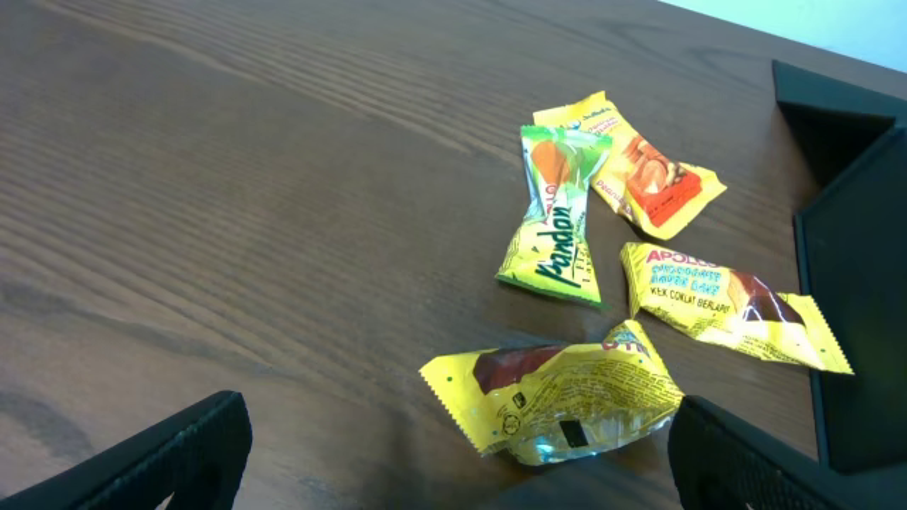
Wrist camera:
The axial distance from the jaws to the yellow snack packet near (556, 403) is 0.07 m.
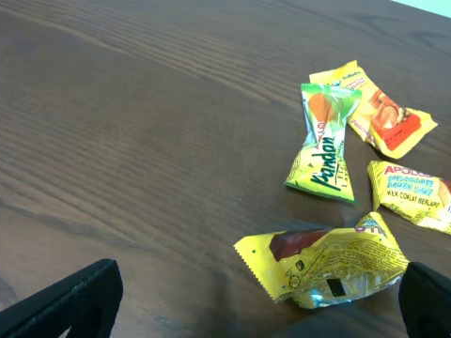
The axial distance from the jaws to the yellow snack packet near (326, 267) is 0.07 m.
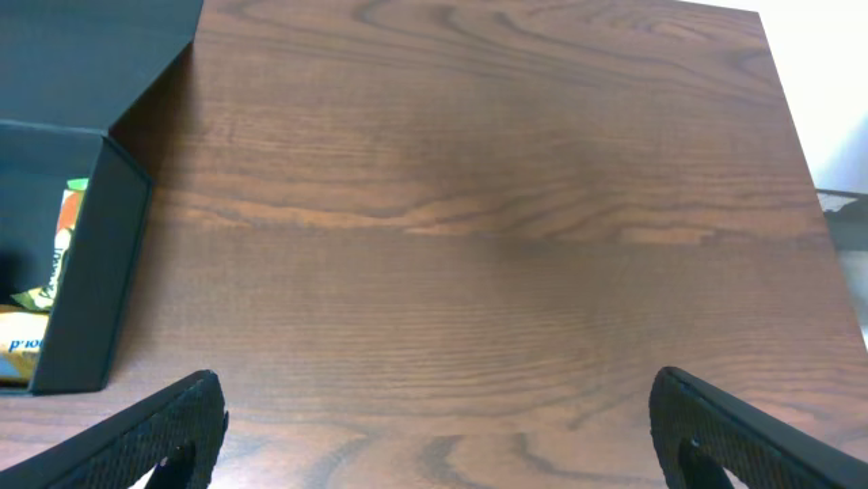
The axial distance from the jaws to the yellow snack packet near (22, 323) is 0.19 m.
